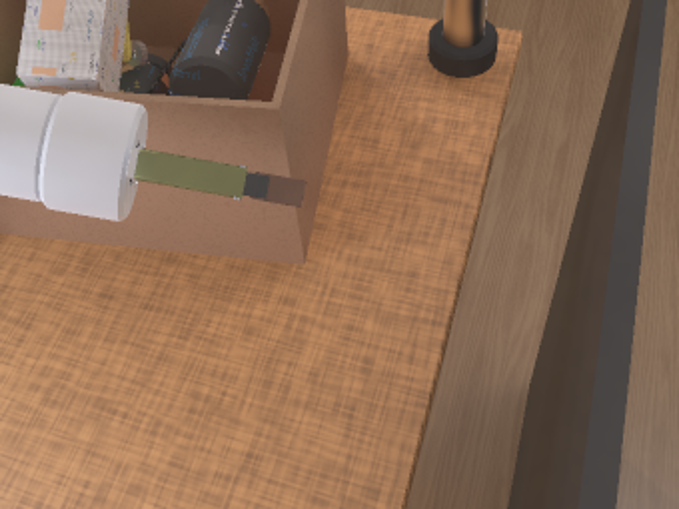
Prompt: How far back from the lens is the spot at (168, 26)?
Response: 968 millimeters

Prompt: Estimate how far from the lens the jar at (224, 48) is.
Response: 768 millimeters

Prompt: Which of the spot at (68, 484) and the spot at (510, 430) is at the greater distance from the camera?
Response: the spot at (510, 430)

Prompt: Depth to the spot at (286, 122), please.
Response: 662 millimeters

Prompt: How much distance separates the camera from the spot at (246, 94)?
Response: 778 millimeters

